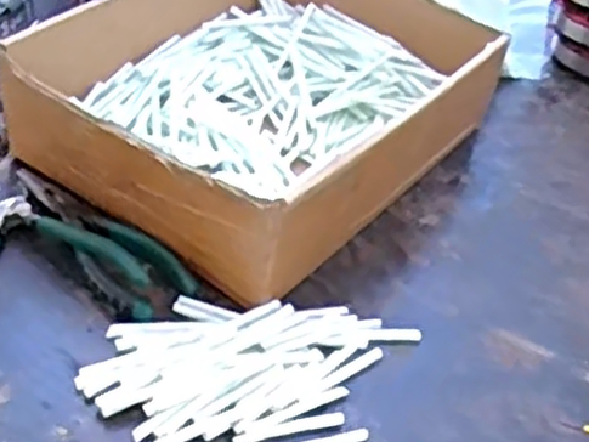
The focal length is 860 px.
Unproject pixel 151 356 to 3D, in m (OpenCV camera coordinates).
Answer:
(-0.080, 0.075, 0.479)

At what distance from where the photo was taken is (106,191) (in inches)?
22.30

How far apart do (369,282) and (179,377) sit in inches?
6.14

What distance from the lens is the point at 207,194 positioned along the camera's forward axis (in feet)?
1.605

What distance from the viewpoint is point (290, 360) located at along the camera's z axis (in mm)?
496

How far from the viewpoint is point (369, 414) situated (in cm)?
48.5

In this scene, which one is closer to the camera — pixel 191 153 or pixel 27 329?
pixel 27 329

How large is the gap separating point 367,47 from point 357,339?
296 millimetres

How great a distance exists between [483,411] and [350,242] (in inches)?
6.01

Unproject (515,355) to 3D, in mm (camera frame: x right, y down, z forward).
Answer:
(136, 83, 538)

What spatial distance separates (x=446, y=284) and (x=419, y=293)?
22 mm

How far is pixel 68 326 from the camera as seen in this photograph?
1.660 feet

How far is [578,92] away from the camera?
2.616 ft

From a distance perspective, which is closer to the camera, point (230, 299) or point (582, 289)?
point (230, 299)

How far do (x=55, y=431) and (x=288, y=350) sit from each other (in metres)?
0.136

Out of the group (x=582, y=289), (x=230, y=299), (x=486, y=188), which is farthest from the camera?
(x=486, y=188)

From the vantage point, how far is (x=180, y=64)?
67.6 centimetres

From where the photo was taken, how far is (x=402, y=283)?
57.5 centimetres

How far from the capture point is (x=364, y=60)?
719 mm

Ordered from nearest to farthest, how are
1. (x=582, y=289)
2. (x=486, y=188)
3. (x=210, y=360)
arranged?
(x=210, y=360) → (x=582, y=289) → (x=486, y=188)

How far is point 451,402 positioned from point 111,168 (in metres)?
0.250

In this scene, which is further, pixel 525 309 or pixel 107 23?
pixel 107 23

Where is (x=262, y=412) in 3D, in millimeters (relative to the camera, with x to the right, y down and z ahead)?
(-17, 105, 474)
